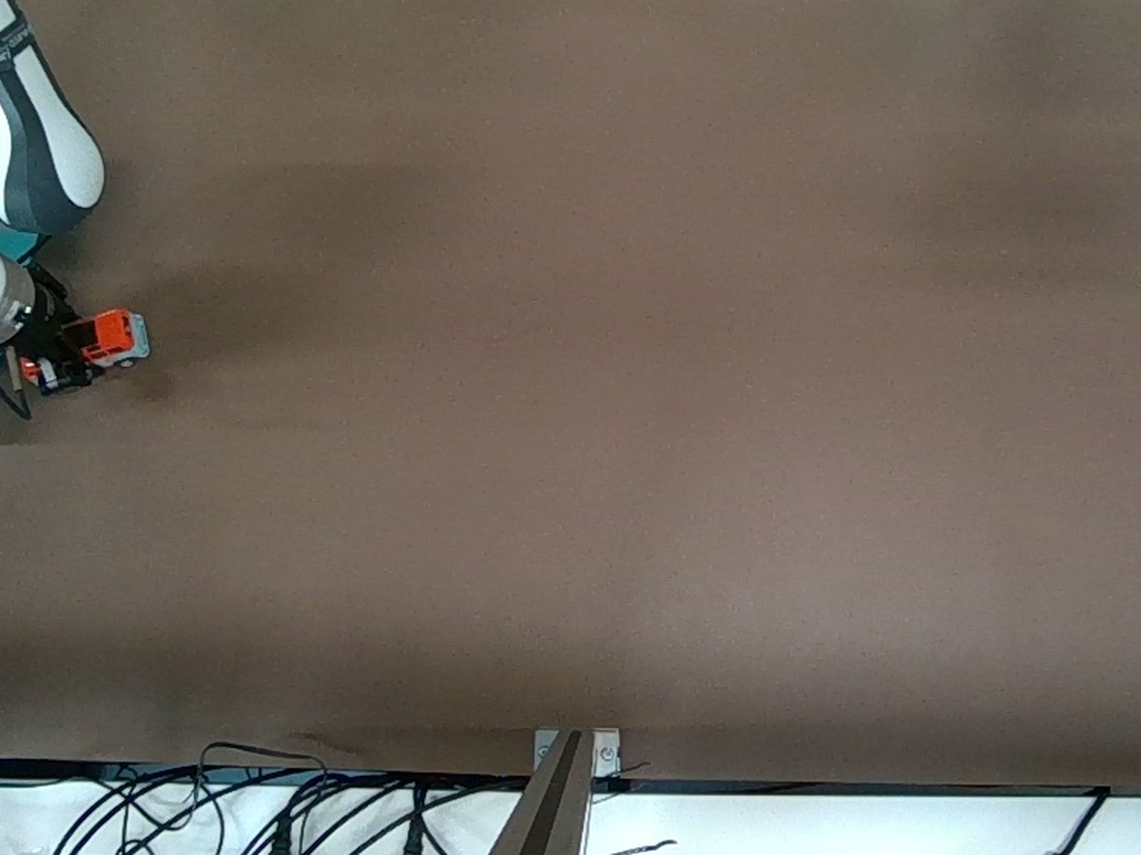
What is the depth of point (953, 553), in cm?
102.0
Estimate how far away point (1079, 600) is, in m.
1.006
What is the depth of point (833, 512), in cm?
103.3
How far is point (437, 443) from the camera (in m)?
1.054
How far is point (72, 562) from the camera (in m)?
1.018
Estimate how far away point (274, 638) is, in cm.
99.4
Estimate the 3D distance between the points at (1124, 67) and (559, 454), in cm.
82.2
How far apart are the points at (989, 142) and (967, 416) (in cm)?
33.2
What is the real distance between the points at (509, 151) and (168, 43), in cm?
44.6
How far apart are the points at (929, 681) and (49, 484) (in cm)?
92.1
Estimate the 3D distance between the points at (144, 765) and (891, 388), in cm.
83.9
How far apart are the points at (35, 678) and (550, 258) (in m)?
0.669
